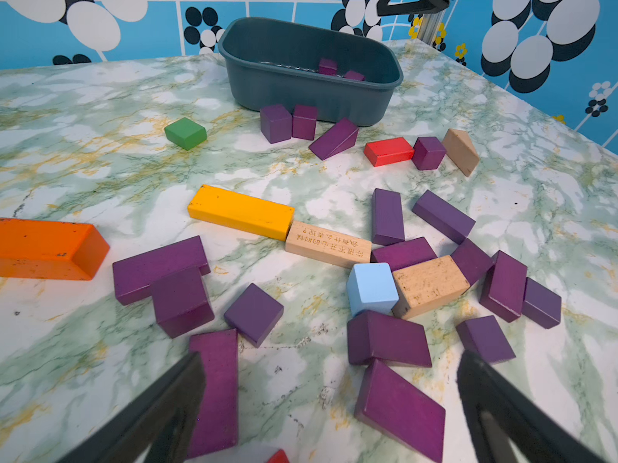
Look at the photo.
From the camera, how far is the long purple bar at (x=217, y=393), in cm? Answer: around 16.1 centimetres
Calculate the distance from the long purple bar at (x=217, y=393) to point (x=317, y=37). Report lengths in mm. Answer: around 463 millimetres
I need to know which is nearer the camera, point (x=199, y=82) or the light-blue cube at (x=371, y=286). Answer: the light-blue cube at (x=371, y=286)
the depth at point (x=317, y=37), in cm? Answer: around 40.7 centimetres
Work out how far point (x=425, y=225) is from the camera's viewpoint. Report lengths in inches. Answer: around 10.9 inches
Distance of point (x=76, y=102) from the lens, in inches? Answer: around 12.7 inches
